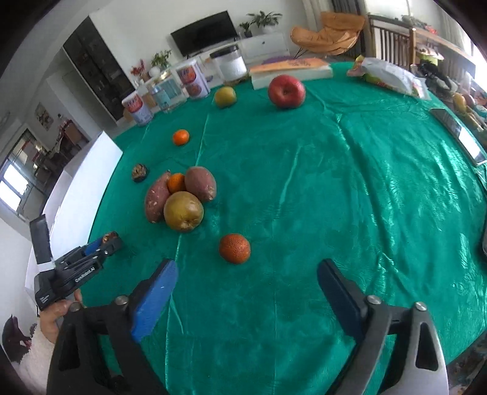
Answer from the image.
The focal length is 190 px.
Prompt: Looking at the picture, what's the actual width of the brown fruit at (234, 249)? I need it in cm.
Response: 3.1 cm

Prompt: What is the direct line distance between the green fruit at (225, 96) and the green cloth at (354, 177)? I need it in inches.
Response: 12.3 in

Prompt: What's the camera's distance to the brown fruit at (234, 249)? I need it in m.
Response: 0.175 m

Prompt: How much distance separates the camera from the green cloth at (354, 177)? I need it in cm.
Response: 19.9 cm

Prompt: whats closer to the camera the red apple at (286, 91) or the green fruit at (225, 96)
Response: the red apple

